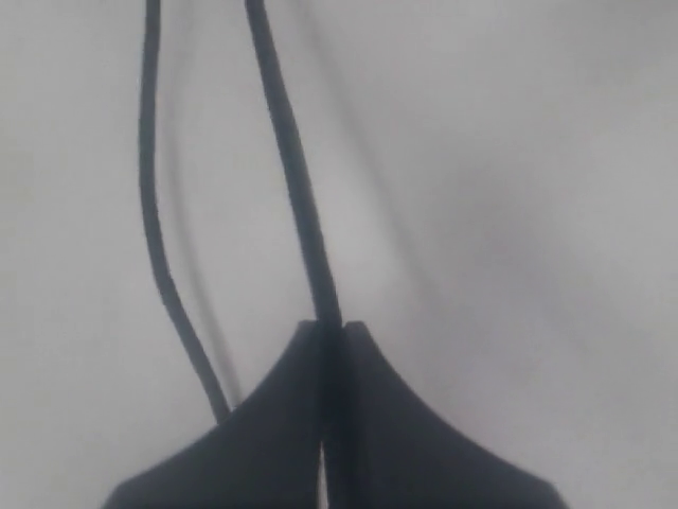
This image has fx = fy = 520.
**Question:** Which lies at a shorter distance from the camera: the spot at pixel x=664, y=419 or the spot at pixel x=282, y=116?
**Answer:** spot at pixel x=664, y=419

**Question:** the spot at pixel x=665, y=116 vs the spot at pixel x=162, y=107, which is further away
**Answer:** spot at pixel x=162, y=107

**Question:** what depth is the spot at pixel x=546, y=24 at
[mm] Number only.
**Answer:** 227

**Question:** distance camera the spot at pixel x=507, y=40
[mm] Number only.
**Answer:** 230

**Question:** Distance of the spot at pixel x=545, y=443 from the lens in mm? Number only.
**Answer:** 219

